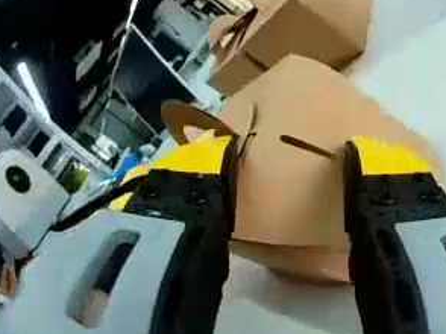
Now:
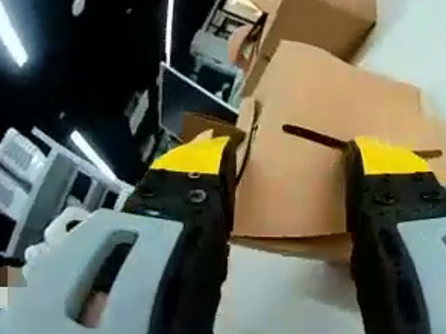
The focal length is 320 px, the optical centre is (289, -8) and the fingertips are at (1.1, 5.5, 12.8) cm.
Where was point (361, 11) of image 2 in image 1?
[353, 36]
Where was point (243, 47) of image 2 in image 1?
[222, 35]
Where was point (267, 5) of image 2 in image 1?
[260, 2]
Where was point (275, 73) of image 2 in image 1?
[277, 84]
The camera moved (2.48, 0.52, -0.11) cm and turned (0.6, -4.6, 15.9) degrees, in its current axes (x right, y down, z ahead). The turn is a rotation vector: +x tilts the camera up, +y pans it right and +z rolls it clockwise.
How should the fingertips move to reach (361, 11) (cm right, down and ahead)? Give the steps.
Same point in image 1: (353, 36)
Lens distortion: small
Without the rotation = (353, 36) rotated by (-0.6, 4.6, -15.9) degrees = (390, 17)
Shift in x = 390 − 361 = 29 px
Pixels from centre = 390 − 289 = 101 px
Depth = (focal length × move right − pixels from centre × move ahead) ÷ shift = (320 × 2.48 − 101 × (-0.11)) ÷ 29 = (793.6 − (-11.11)) ÷ 29 = 804.71 ÷ 29 = 27.7 cm
Right of the camera ≈ 6.4 cm
Down from the camera ≈ 1.7 cm
Offset = (right, down, depth) − fingertips = (6.4, 1.7, 27.7) − (1.1, 5.5, 12.8) = (5.3, -3.8, 14.9) cm
If I closed now, would that point be between the fingertips? no
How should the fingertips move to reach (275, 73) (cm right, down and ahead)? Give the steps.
Same point in image 1: (277, 84)
Lens distortion: small
Without the rotation = (277, 84) rotated by (-0.6, 4.6, -15.9) degrees = (329, 84)
Shift in x = 329 − 275 = 54 px
Pixels from centre = 329 − 289 = 40 px
Depth = (focal length × move right − pixels from centre × move ahead) ÷ shift = (320 × 2.48 − 40 × (-0.11)) ÷ 54 = (793.6 − (-4.4)) ÷ 54 = 798 ÷ 54 = 14.8 cm
Right of the camera = (x − centre x) × depth ÷ focal length = (275 − 289) × 14.8 ÷ 320 = -0.6 cm
Down from the camera = (y − centre y) × depth ÷ focal length = (73 − (-8)) × 14.8 ÷ 320 = 3.7 cm
Offset = (right, down, depth) − fingertips = (-0.6, 3.7, 14.8) − (1.1, 5.5, 12.8) = (-1.7, -1.8, 2.0) cm
If I closed now, would that point be between the fingertips? no
